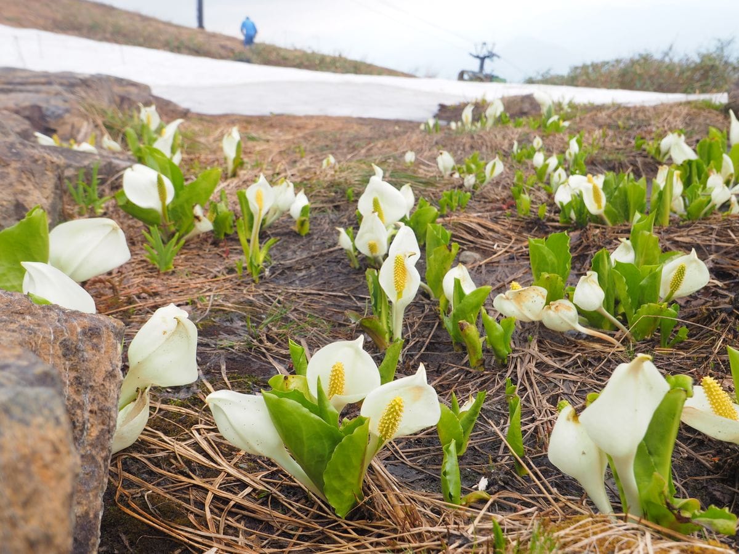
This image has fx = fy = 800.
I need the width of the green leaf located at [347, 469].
About 4.3 cm.
